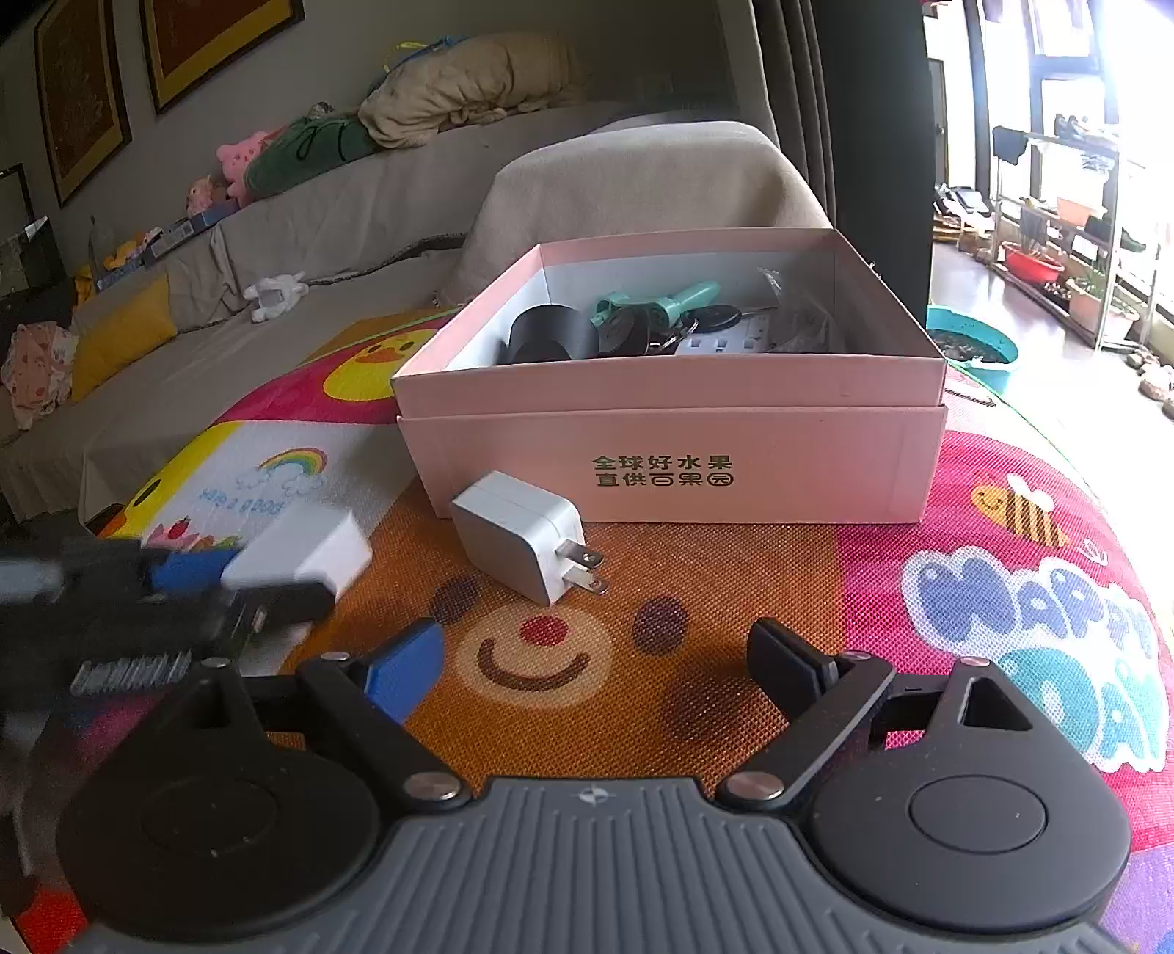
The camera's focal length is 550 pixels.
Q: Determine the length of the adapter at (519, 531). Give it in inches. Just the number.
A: 2.4
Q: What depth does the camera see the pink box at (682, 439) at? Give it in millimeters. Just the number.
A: 180
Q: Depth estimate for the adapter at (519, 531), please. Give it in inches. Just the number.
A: 6.6
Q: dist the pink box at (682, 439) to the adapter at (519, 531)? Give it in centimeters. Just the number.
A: 6.2
